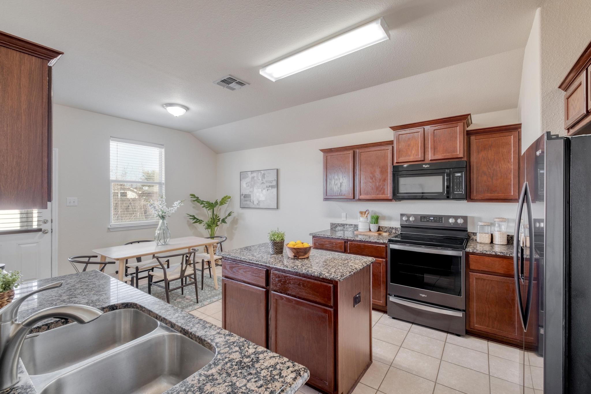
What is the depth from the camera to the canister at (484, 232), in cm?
283.4
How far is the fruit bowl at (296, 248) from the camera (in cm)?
217.8
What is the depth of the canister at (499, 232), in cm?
275.6
